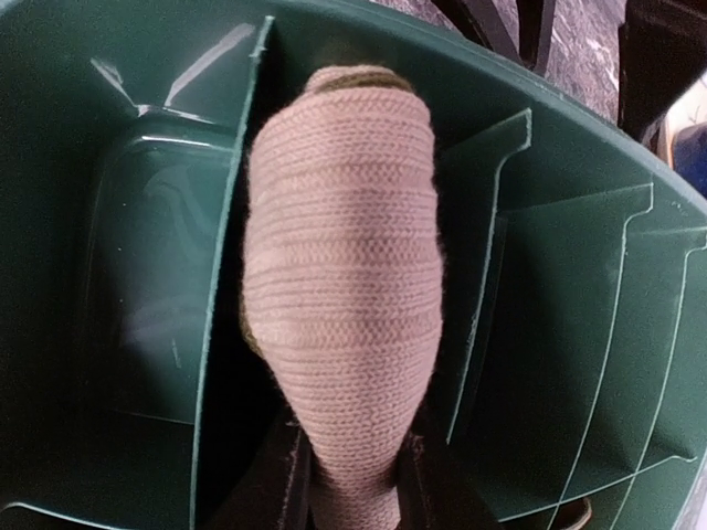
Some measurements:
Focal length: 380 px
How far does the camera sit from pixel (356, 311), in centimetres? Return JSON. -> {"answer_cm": 6.0}
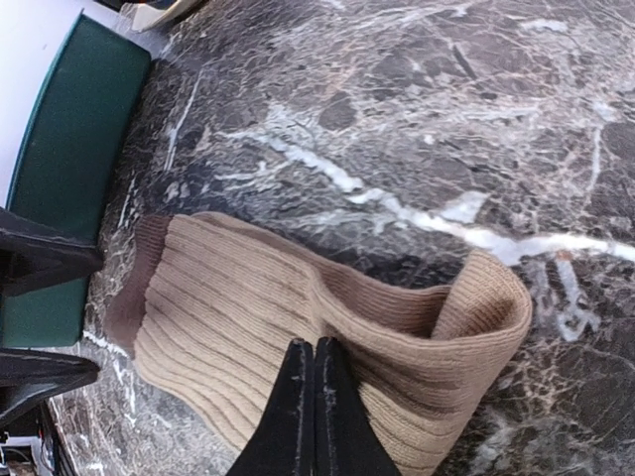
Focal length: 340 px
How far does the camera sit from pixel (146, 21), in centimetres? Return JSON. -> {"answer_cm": 25.5}
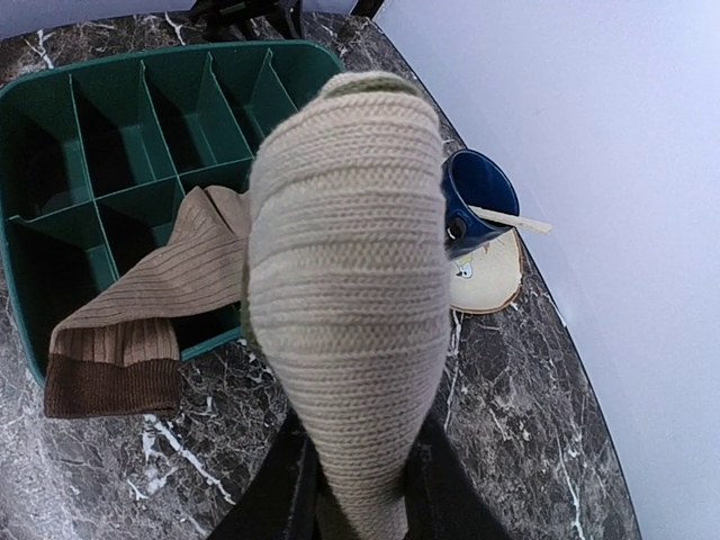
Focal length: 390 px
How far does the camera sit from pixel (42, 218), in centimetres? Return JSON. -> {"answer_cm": 18.3}
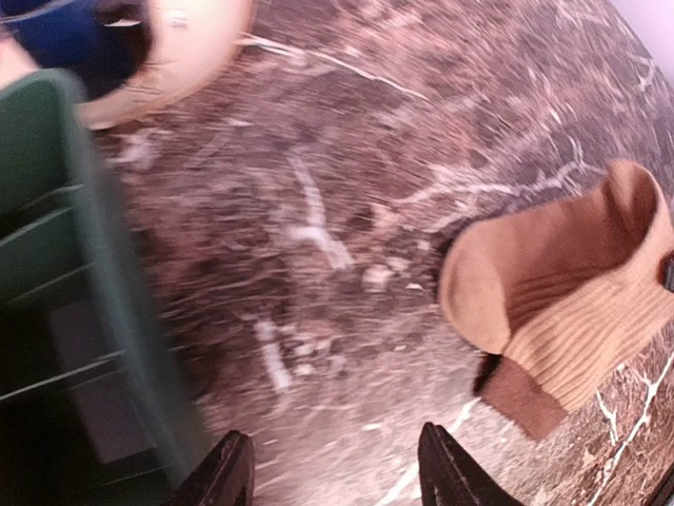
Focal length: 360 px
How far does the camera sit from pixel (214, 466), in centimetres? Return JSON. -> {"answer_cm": 6.7}
